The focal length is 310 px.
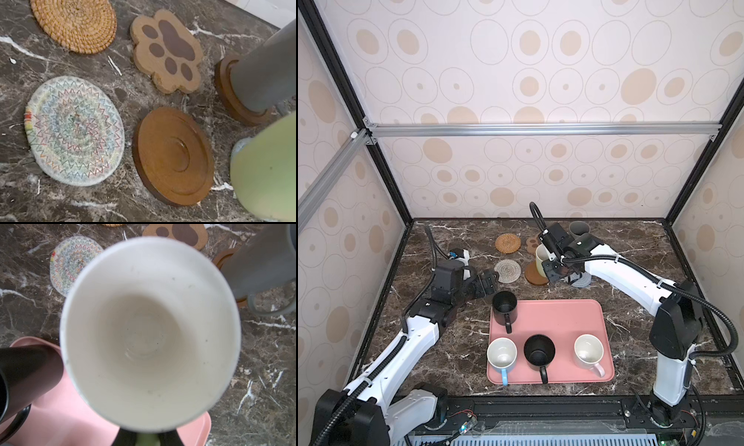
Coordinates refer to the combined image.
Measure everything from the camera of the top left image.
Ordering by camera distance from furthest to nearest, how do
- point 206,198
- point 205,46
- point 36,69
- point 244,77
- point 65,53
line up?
point 205,46, point 244,77, point 206,198, point 65,53, point 36,69

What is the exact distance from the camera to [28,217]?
24.1 centimetres

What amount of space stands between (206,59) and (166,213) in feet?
0.78

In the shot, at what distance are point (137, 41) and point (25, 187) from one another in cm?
22.3

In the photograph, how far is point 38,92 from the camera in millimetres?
285

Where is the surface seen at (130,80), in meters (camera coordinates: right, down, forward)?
(-0.023, -0.033, 0.371)

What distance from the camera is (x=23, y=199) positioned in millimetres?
244

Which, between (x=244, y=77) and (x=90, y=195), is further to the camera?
(x=244, y=77)

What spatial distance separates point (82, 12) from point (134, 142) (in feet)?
0.51

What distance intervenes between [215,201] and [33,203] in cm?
21.8

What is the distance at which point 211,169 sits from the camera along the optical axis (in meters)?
0.38

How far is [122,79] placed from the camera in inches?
14.35

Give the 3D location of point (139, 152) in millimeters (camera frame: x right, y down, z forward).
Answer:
(-11, 42, 324)

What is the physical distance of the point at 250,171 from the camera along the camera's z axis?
266 millimetres

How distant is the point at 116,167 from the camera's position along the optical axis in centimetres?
31.1

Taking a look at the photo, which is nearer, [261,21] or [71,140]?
[71,140]

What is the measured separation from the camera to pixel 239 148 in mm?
430
